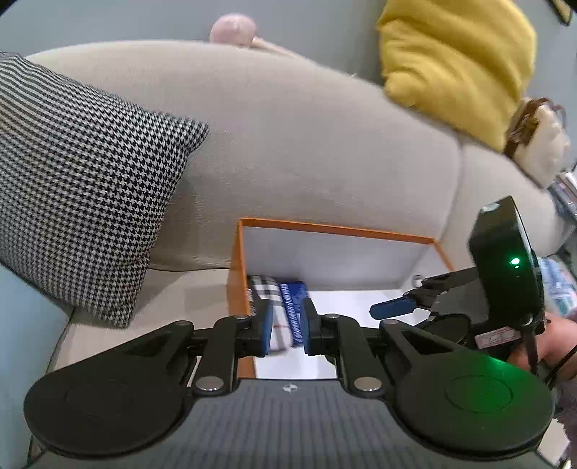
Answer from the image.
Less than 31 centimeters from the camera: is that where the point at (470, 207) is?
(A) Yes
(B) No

(B)

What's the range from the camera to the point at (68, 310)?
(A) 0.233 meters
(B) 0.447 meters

(A)

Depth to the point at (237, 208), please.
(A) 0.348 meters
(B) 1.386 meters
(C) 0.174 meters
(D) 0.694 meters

(A)

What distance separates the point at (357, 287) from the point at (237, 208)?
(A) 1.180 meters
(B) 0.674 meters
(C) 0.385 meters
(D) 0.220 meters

(D)

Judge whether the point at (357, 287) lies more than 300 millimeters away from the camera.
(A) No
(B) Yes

(B)

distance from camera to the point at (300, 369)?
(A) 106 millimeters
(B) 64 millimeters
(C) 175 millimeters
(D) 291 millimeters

(D)

